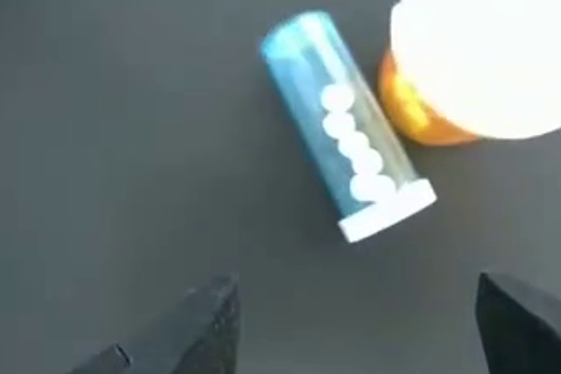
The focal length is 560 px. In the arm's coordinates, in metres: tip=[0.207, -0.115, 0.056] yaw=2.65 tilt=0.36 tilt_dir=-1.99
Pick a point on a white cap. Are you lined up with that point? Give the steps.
White cap: pixel (513, 11)
Spot straight below the gripper: (360, 265)
Gap right in the picture: about 0.026 m
Gap up in the picture: about 0.056 m
Picture right, in the arm's axes = (cos(yaw), sin(yaw)) = (cos(2.65), sin(2.65)) = (-0.882, 0.472)
Picture up, in the arm's axes = (-sin(yaw), cos(yaw)) = (-0.472, -0.882)
Move = gap right * picture right + gap up * picture up = 0.026 * (-0.882, 0.472) + 0.056 * (-0.472, -0.882) = (-0.049, -0.037) m
New position = tip + move = (0.207, -0.115) + (-0.049, -0.037) = (0.158, -0.152) m
Length of the move = sqrt((-0.049)^2 + (-0.037)^2) = 0.061 m
Lined up (within 0.02 m)? 0.061 >= 0.02, so no
